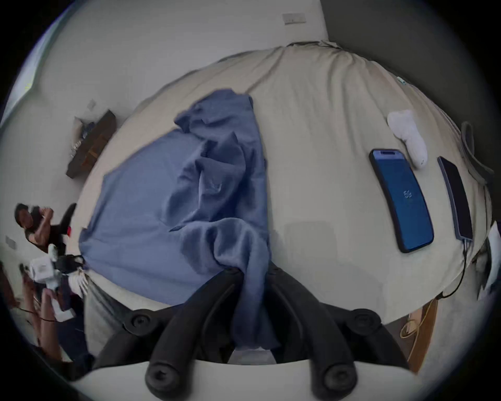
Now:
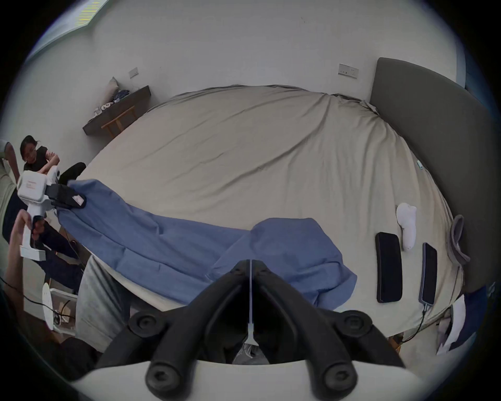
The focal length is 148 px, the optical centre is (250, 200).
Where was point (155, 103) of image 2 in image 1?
[121, 120]
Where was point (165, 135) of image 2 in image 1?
[128, 144]
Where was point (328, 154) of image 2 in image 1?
[282, 90]
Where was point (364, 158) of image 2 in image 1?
[329, 82]
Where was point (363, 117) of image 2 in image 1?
[322, 53]
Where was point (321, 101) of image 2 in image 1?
[274, 53]
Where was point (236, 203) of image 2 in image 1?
hidden
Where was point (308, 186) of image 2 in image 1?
[259, 125]
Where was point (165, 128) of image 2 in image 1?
[128, 137]
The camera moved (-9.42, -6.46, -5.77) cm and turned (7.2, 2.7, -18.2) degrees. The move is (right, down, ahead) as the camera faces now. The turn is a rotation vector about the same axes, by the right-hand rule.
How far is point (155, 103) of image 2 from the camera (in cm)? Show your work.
Same point in image 1: (121, 120)
Lens distortion: too large to triangulate
Estimated depth ≈ 128.1 cm
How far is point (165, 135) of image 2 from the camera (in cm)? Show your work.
Same point in image 1: (128, 144)
Lens distortion: too large to triangulate
Estimated depth ≈ 56.4 cm
